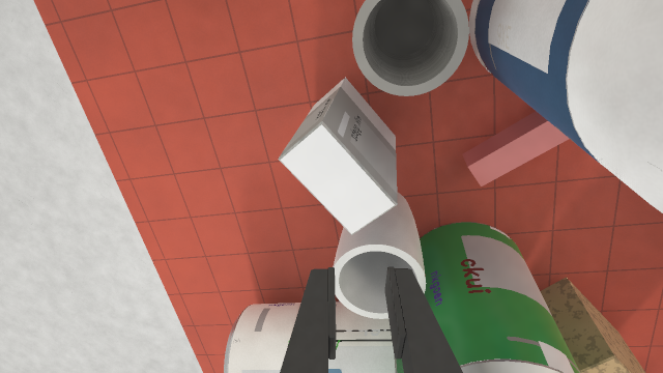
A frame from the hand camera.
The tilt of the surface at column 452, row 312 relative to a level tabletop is 90 deg.
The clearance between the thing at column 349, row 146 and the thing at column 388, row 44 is 2.0 cm.
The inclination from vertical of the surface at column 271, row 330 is 13 deg.
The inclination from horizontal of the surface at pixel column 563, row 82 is 89 deg.
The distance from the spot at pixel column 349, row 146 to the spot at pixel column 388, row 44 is 8.2 cm.
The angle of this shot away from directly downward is 27 deg.
